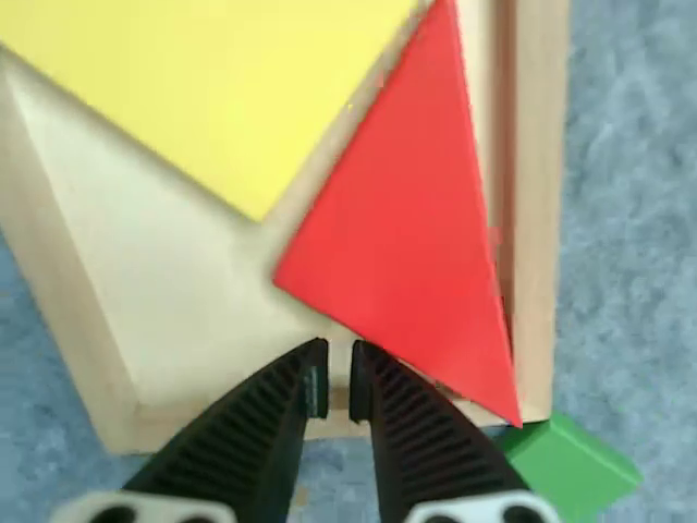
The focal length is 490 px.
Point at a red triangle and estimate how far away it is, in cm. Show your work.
Position in the image: (388, 255)
Edge pixels: (290, 242), (484, 211)
Apparent size = √((484 - 290)² + (242 - 211)²) = 196 px
Physical size ≈ 4.2 cm
Depth = focal length × physical size / apparent size = 490 × 4.2 / 196 = 10.5 cm
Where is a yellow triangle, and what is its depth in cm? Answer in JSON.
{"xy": [231, 87], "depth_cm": 9.3}
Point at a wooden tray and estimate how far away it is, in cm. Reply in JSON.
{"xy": [163, 309], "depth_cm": 12.4}
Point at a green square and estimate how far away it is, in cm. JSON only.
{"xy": [564, 463], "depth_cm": 13.2}
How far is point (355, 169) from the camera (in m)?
0.100
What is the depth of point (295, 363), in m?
0.111
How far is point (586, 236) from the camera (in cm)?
11.4
